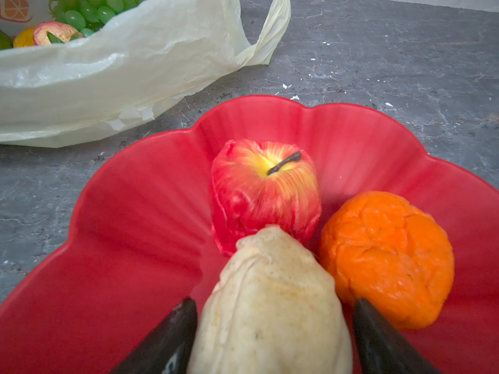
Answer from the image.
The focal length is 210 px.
In OpenGL-style texture coordinates with v = 0 at the bottom of the image, which has the smaller v, the cream fruit at (271, 323) or the orange at (385, 256)? -> The cream fruit.
If a tape measure were stretched from the cream fruit at (271, 323) to the orange at (385, 256), which way would it unroll in the image, right or left? -> Right.
To slide the orange at (385, 256) toward the red apple, which way should I push it, left or right, from the camera's view? -> Left.
If a photographer sorted just the cream fruit at (271, 323) and the orange at (385, 256) into near and far layers, would the orange at (385, 256) go in the background or the foreground? -> The background.
